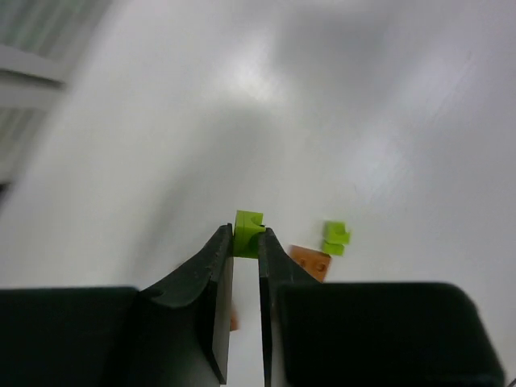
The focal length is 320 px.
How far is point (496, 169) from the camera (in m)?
0.246
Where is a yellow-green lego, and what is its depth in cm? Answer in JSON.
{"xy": [247, 223], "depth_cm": 14.2}
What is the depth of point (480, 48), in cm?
22.4
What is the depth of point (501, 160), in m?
0.244
